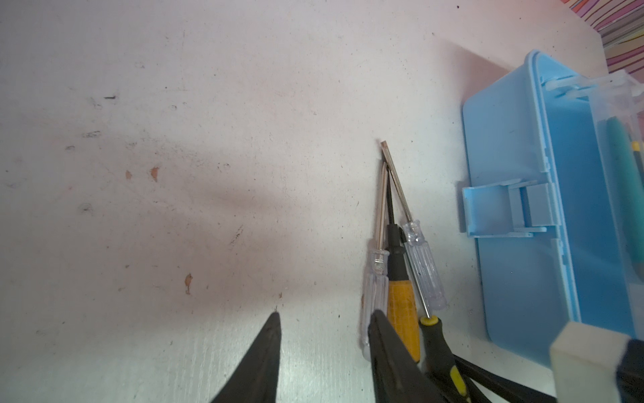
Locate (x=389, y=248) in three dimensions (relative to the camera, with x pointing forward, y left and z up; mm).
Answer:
(185, -53, -39)

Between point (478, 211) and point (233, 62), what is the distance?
25.3cm

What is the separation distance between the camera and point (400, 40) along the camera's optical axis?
0.781ft

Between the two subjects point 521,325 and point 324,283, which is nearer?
point 324,283

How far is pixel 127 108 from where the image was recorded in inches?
5.24

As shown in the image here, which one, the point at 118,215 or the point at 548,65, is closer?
the point at 118,215

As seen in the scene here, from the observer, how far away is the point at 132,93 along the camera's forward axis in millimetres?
135

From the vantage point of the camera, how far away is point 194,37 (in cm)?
15.4

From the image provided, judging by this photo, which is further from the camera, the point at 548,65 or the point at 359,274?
the point at 548,65

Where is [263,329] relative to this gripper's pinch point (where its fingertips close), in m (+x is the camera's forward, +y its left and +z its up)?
(-0.013, 0.021, 0.006)

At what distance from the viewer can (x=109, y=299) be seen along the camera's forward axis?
11.9 cm

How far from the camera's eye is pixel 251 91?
165mm

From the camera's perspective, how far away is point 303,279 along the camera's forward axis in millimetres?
161

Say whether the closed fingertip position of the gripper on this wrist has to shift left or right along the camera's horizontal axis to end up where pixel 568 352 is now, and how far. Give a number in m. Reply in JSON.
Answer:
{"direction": "right", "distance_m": 0.110}

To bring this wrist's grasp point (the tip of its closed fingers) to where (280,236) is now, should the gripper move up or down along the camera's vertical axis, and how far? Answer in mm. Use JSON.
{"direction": "up", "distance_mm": 26}

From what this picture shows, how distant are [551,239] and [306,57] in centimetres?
24.0

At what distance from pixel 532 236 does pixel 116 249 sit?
0.298 m

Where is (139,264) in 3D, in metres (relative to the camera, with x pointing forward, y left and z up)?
(0.125, 0.104, -0.035)

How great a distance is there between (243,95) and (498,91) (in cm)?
24.1

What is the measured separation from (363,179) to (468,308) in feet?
0.533

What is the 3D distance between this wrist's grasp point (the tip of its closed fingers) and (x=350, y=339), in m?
0.091

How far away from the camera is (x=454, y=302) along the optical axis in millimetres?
218

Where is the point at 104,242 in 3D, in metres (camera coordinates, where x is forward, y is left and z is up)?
(0.121, 0.118, -0.022)

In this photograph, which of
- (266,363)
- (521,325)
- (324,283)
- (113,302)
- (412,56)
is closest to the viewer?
(266,363)

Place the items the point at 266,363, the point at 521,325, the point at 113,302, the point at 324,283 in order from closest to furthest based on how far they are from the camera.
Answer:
the point at 266,363
the point at 113,302
the point at 324,283
the point at 521,325

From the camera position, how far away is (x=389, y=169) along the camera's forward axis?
205 millimetres

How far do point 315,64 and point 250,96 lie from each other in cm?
6.5
